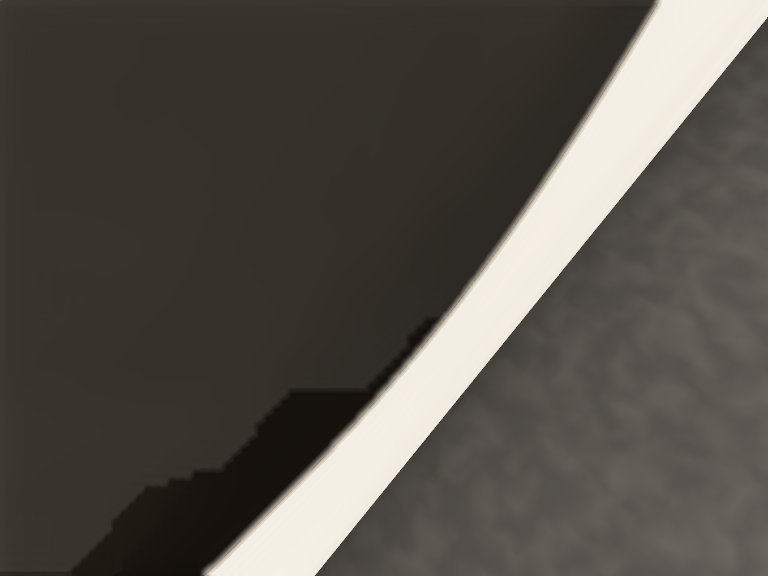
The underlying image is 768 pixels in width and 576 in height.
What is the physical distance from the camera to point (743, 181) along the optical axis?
1.602ft

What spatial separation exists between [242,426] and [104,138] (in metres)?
0.171

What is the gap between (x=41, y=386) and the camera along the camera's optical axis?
88mm

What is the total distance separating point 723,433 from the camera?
416 mm

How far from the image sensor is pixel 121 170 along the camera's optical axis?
72mm

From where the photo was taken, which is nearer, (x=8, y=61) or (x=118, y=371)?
(x=8, y=61)

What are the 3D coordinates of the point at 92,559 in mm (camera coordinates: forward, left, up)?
(159, 141, -132)

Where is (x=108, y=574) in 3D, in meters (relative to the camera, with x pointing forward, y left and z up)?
(0.180, 0.151, -0.157)

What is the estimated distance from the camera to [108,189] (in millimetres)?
73

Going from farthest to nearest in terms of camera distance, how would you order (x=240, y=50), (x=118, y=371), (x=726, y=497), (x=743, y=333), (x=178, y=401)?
1. (x=743, y=333)
2. (x=726, y=497)
3. (x=178, y=401)
4. (x=118, y=371)
5. (x=240, y=50)

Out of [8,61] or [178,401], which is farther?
[178,401]

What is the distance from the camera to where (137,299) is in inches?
3.69

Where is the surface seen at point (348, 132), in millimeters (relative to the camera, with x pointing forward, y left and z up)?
(115, 12, 55)

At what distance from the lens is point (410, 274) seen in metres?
0.250

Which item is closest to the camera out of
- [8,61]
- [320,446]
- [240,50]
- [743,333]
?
[8,61]

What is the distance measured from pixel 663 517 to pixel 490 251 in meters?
0.394

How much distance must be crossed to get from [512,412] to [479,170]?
0.386 meters

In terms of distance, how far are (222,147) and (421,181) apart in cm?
11.1

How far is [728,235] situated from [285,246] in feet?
2.103

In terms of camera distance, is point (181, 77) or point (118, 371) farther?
point (118, 371)

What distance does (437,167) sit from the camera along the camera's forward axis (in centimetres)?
18.0

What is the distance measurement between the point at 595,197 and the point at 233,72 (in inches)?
3.23

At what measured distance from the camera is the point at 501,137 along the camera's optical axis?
221 mm
